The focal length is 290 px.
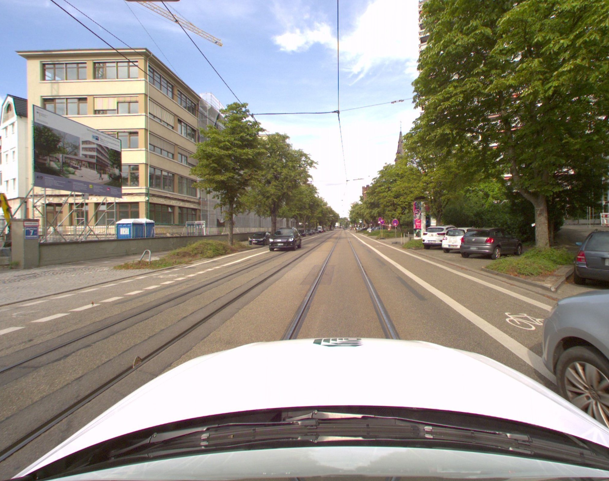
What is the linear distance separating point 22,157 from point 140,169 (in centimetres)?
2302

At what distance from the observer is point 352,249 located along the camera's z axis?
20.5 metres

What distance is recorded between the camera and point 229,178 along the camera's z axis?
21392mm

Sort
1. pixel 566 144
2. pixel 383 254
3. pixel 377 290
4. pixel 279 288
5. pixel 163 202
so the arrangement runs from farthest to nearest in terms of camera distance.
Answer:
1. pixel 163 202
2. pixel 383 254
3. pixel 566 144
4. pixel 279 288
5. pixel 377 290

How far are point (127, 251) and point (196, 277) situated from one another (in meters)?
10.7

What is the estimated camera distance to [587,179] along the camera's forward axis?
521 inches

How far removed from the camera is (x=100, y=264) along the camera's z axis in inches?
581

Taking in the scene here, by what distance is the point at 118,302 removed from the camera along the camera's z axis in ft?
22.7

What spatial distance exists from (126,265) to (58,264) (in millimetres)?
3189

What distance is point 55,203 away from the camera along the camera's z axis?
35514 millimetres

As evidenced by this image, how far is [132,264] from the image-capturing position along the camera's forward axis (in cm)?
1404

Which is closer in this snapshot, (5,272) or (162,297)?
(162,297)

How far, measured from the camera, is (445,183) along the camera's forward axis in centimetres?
2269

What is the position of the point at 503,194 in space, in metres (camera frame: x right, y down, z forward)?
(12.77, -2.88, 17.40)

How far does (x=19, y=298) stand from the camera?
8.21 meters

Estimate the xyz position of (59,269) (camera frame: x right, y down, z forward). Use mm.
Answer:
(-9852, 1114, 13144)

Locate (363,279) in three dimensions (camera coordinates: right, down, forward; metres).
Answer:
(1.79, 1.12, 8.56)

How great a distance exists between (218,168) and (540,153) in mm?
18041

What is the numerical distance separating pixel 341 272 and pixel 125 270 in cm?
904

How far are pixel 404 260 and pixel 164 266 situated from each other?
11147 millimetres

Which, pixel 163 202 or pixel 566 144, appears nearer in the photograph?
pixel 566 144

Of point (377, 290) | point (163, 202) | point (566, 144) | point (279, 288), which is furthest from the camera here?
point (163, 202)
